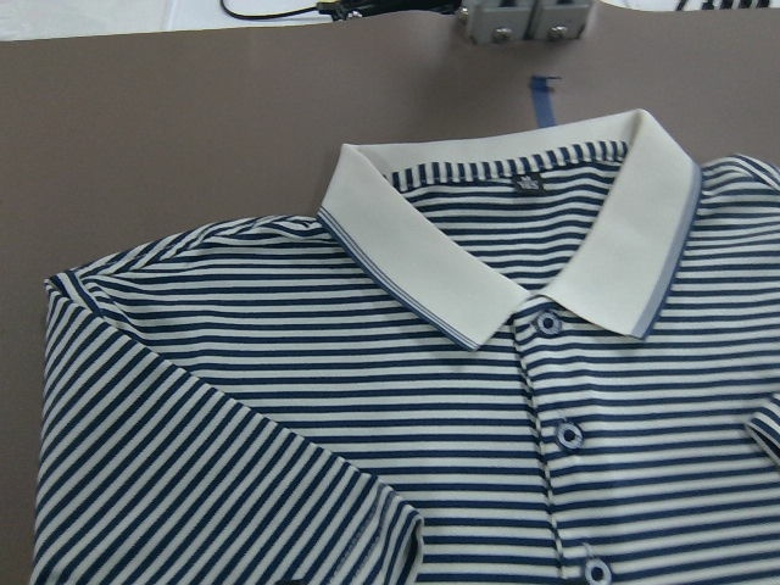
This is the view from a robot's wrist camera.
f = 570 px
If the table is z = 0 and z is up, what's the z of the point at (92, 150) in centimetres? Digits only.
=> 0.0
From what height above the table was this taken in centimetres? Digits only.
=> 23.2
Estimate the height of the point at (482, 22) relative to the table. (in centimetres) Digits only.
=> 1.9
